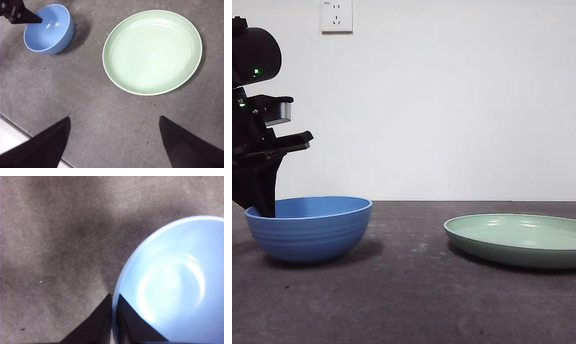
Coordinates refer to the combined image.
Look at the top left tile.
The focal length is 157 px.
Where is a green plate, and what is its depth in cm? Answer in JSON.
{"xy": [152, 52], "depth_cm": 35.0}
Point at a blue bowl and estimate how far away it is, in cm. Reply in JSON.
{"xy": [49, 29], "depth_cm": 44.5}
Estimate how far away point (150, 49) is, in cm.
35.5
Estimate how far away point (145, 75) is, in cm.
33.4
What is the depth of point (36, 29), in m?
0.43
